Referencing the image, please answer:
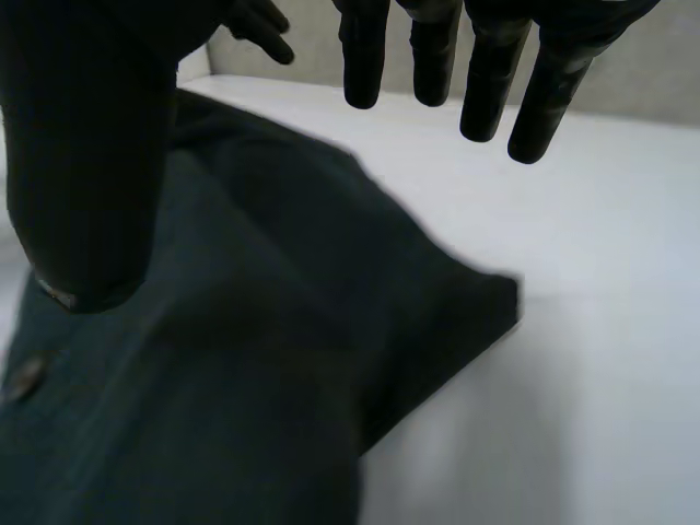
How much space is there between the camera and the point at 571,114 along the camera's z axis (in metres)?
0.65

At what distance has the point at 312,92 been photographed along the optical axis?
32.12 inches

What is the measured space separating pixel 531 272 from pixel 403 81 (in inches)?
22.63

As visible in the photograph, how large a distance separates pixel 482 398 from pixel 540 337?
0.06 metres

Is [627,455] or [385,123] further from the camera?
[385,123]

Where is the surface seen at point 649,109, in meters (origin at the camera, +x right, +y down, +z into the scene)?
(0.435, -0.214, 0.613)

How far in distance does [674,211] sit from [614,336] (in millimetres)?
204

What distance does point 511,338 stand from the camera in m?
0.26

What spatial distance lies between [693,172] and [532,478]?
439 mm

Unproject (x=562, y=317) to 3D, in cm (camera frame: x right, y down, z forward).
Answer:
(13.7, 3.7, 27.1)

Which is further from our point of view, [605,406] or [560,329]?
[560,329]

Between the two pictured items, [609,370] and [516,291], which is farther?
[516,291]

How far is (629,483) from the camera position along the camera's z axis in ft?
0.61

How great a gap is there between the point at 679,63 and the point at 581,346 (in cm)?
54.4

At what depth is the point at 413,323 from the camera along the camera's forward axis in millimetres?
257

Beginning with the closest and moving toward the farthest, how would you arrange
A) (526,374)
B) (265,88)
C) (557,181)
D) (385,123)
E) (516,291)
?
(526,374) → (516,291) → (557,181) → (385,123) → (265,88)

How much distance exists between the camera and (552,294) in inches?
11.43

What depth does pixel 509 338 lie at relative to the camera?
0.848 feet

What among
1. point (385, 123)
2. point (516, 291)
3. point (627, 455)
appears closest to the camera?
point (627, 455)

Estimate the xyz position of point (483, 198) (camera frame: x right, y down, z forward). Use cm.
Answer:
(13.2, -5.8, 41.3)

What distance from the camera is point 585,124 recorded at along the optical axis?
61.2 centimetres

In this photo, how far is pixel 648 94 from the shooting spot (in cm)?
60.5

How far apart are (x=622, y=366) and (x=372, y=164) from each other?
32.5cm
